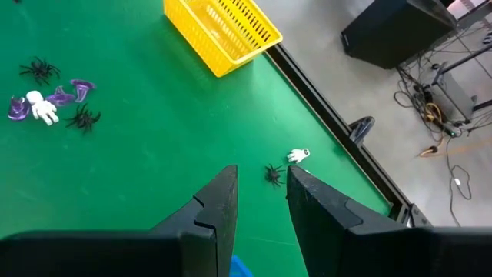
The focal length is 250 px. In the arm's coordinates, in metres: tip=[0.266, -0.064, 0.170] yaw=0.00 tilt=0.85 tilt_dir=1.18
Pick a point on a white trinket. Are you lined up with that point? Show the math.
White trinket: at (299, 156)
Spot straight below the gripper: (185, 218)
Gap right in the picture ~ 0.152 m
Gap up in the picture ~ 0.090 m
Picture right, in the arm's axes = (cos(yaw), sin(yaw)) = (cos(0.00), sin(0.00)) = (1.000, 0.000)
Picture up, in the arm's axes = (-sin(yaw), cos(yaw)) = (0.000, 1.000)
Move = gap right * picture right + gap up * picture up = 0.152 * (1.000, 0.000) + 0.090 * (0.000, 1.000) = (0.152, 0.090) m
Target = tip + move = (0.266, -0.064) + (0.152, 0.090) = (0.418, 0.026) m
Length of the move = sqrt(0.152**2 + 0.090**2) = 0.177 m
Lined up (within 0.02 m)? 0.177 >= 0.02, so no
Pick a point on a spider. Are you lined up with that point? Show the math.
Spider: at (273, 173)
Spot straight below the gripper: (185, 218)
Gap right in the picture ~ 0.112 m
Gap up in the picture ~ 0.063 m
Picture right, in the arm's axes = (cos(yaw), sin(yaw)) = (cos(0.00), sin(0.00)) = (1.000, 0.000)
Picture up, in the arm's axes = (-sin(yaw), cos(yaw)) = (0.000, 1.000)
Move = gap right * picture right + gap up * picture up = 0.112 * (1.000, 0.000) + 0.063 * (0.000, 1.000) = (0.112, 0.063) m
Target = tip + move = (0.266, -0.064) + (0.112, 0.063) = (0.378, -0.001) m
Length of the move = sqrt(0.112**2 + 0.063**2) = 0.129 m
Lined up (within 0.02 m)? 0.129 >= 0.02, so no
